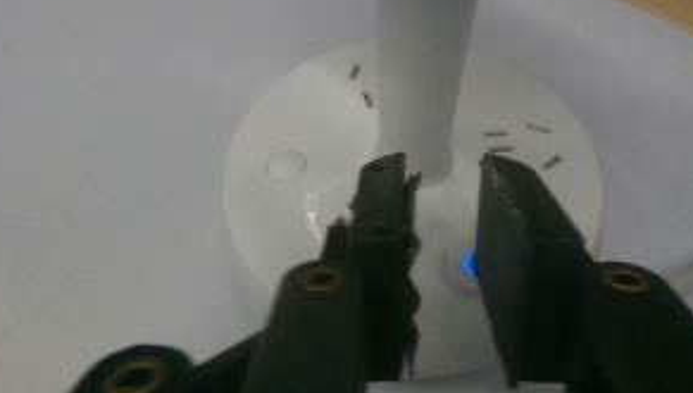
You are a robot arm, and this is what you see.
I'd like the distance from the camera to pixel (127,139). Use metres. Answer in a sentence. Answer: I'd estimate 0.206 metres.
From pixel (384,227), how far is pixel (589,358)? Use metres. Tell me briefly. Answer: Somewhere around 0.033 metres.
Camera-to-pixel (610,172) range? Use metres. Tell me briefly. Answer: Around 0.186 metres.
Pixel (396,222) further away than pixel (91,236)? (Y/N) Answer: N.
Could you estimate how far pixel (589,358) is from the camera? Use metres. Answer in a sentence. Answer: Its depth is about 0.066 metres.
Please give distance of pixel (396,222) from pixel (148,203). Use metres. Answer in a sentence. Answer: They're about 0.133 metres apart.
